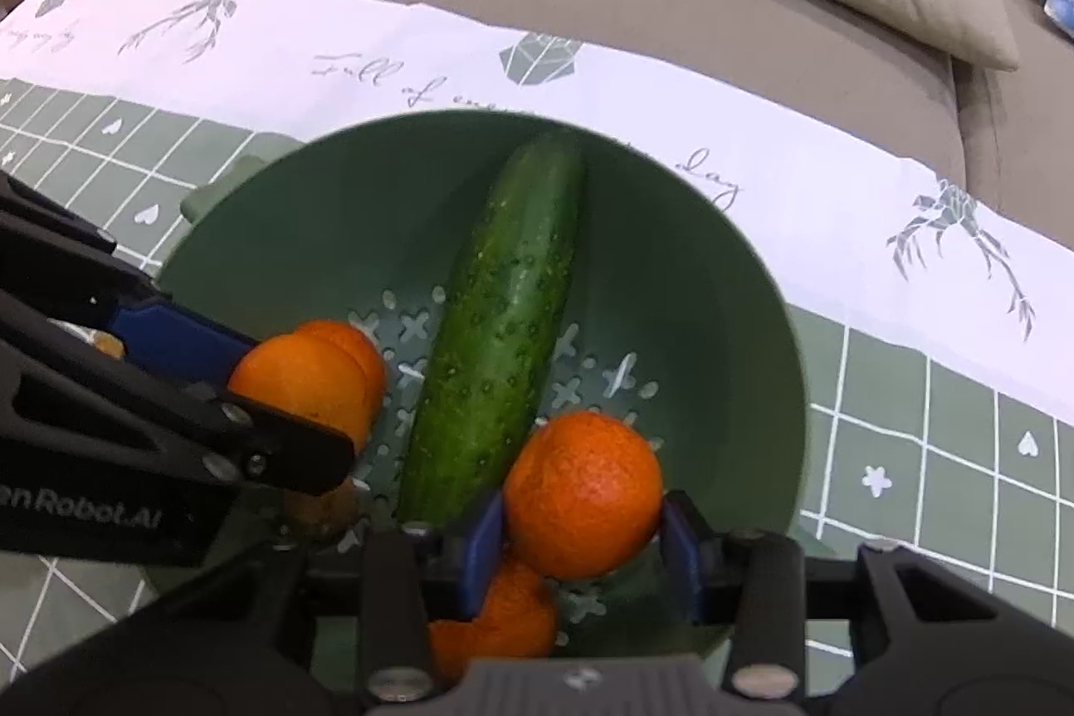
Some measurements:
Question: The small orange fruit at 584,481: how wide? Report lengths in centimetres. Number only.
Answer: 3.7

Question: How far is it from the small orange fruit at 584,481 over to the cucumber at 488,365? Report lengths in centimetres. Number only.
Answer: 6.0

